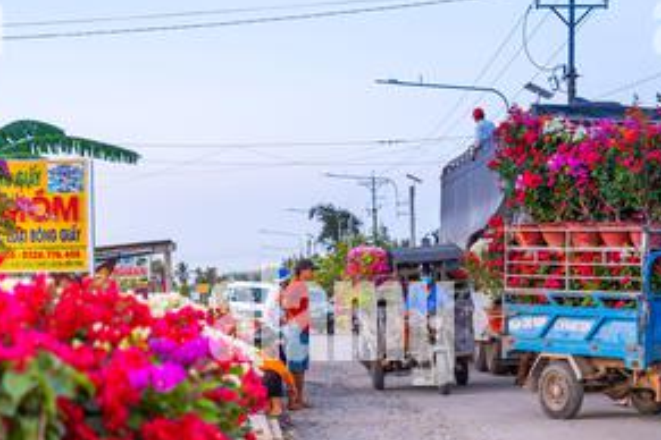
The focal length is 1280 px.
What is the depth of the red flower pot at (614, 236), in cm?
1448.4
